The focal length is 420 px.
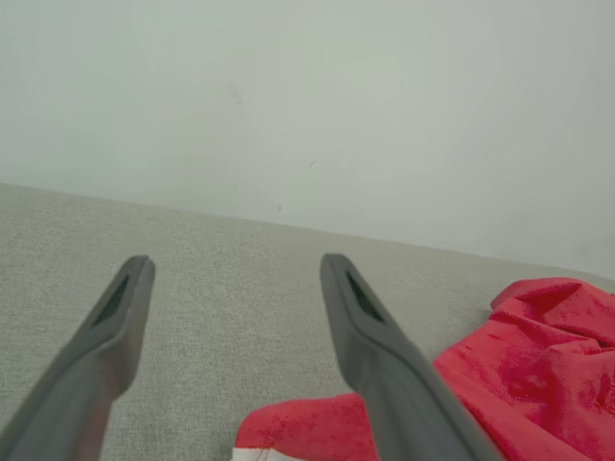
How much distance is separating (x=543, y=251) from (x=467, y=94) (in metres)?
0.385

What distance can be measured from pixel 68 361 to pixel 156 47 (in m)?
0.500

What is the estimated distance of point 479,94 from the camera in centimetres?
66.4

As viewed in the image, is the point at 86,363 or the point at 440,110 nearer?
the point at 86,363

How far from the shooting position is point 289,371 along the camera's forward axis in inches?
9.47

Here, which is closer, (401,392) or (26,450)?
(26,450)

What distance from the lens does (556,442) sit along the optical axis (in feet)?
0.748

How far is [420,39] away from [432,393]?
0.606 metres

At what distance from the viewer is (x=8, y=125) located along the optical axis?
459 millimetres

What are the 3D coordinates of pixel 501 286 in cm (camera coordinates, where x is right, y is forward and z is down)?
(17.2, 42.3, 5.0)

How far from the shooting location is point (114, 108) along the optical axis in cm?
49.5

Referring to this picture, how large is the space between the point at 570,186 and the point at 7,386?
2.897 feet

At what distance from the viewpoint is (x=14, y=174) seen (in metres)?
0.493

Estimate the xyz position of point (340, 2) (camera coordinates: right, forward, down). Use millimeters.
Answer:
(42, 528, -288)

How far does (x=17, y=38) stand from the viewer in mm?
414

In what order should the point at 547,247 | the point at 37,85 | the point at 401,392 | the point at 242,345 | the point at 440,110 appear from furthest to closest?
the point at 547,247 > the point at 440,110 > the point at 37,85 > the point at 242,345 > the point at 401,392

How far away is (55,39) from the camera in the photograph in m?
0.430

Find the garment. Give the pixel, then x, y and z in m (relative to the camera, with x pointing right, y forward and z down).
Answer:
[542, 386], at (0.132, 0.271, 0.089)
